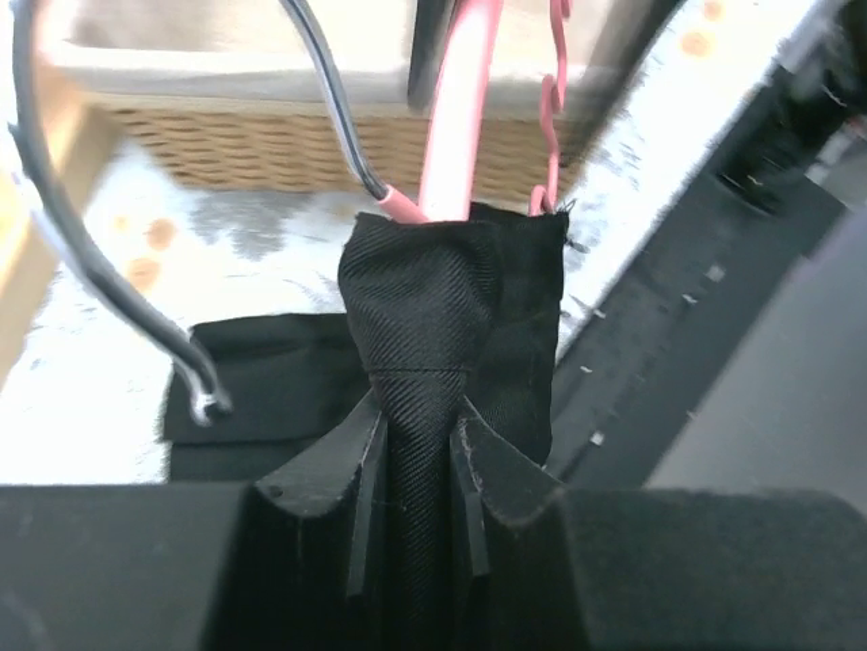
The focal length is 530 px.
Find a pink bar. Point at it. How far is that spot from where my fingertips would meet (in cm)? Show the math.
Where the fingertips would meet: pixel (417, 394), depth ≈ 14.9 cm
Pink bar: pixel (458, 105), depth ≈ 11.5 cm
Forward = object depth − fingertip depth = 11.5 − 14.9 = -3.4 cm
Right of the fingertips ≈ 0.9 cm
Down from the fingertips ≈ -6.7 cm
Straight-line distance = √(forward² + right² + down²) = √((-3.4)² + 0.9² + (-6.7)²) = 7.6 cm
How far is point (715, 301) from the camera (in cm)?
47.1
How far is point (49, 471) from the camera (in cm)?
44.6
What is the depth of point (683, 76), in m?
0.502
